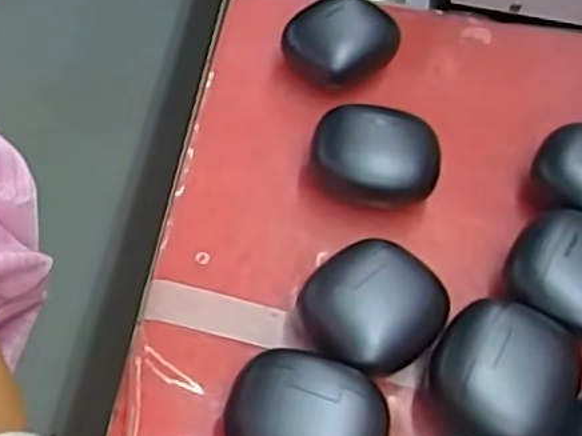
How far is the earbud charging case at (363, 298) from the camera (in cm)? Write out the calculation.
Edge pixels: (420, 260), (325, 354)
True size ≈ 5.4 cm
Size in pixels = √((420 − 325)² + (354 − 260)²) = 134 px
Focal length ≈ 810 px
Depth = focal length × true size ÷ size in pixels = 810 × 5.4 ÷ 134 = 32.6 cm
